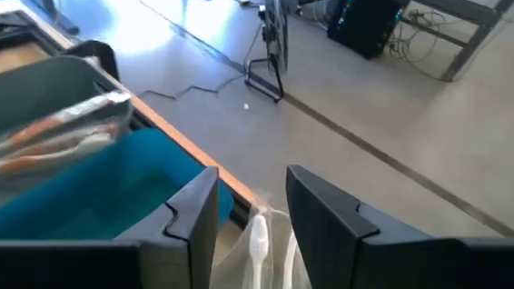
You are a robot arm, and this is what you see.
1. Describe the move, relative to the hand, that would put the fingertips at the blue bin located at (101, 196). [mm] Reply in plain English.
I'd say 141 mm left, 118 mm down and 158 mm forward.
